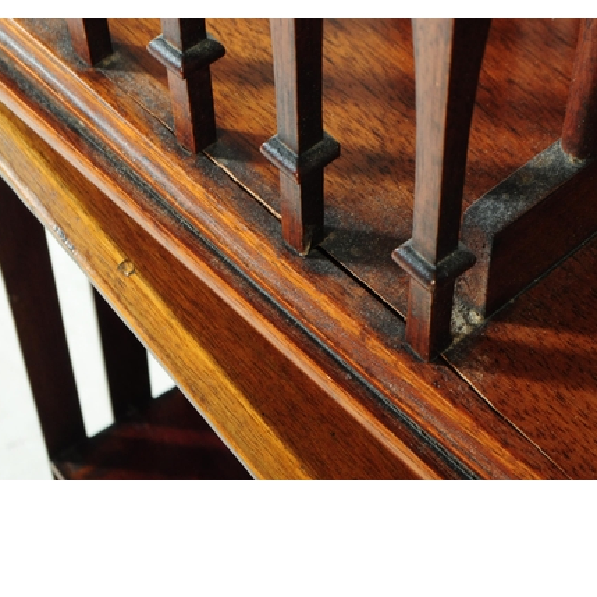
the vertical wooden spindle at 440,173 z distance from camera (inches): 20.2
viewer distance to the surface at 22,164 (inches): 28.3
the surface at 228,368 depth (inches): 25.2
distance camera to the surface at 454,337 (inches): 23.0
the vertical wooden spindle at 440,173 distance from the surface at 539,448 (inches): 4.3
